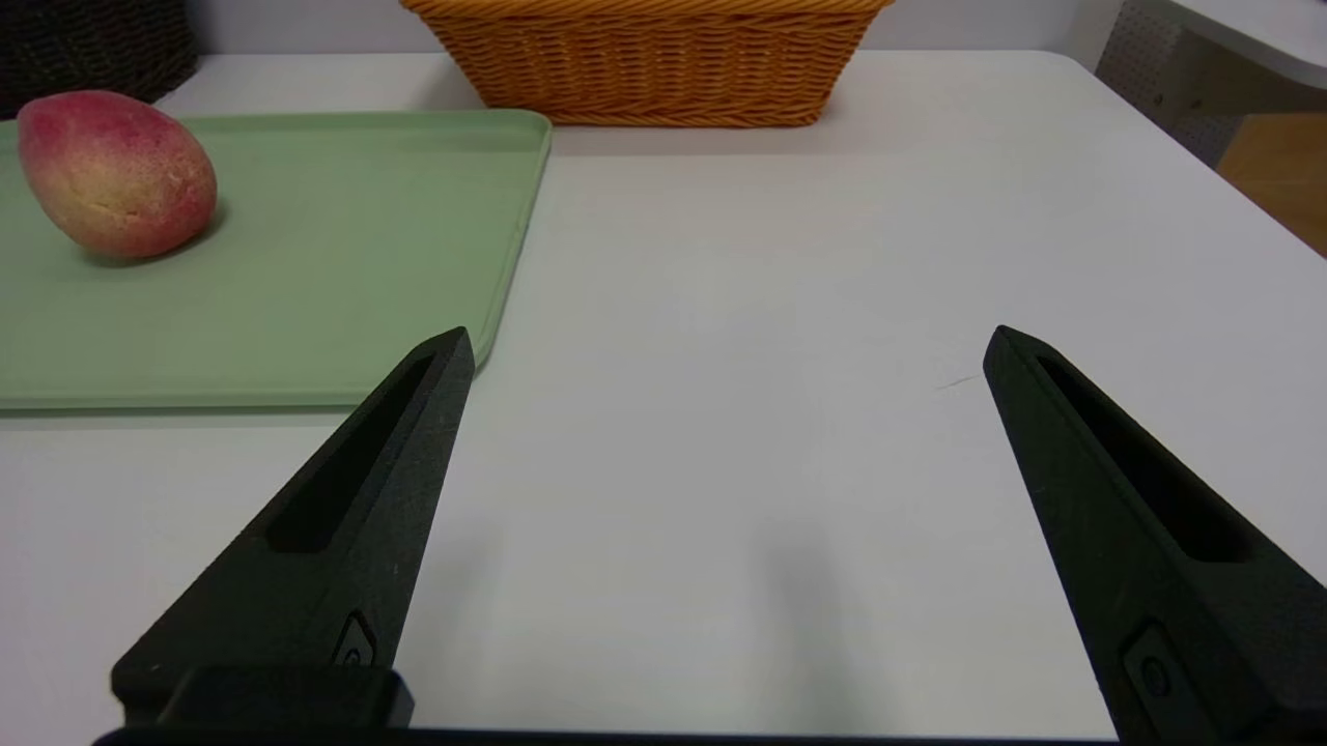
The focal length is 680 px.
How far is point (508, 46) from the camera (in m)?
0.398
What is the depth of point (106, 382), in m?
0.268
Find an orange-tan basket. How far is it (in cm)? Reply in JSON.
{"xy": [643, 62], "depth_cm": 40.4}
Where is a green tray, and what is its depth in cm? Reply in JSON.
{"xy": [312, 312], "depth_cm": 30.1}
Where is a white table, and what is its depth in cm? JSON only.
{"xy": [789, 312], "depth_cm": 30.1}
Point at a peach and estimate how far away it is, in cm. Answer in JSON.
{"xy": [117, 174], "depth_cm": 29.9}
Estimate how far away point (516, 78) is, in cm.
42.1
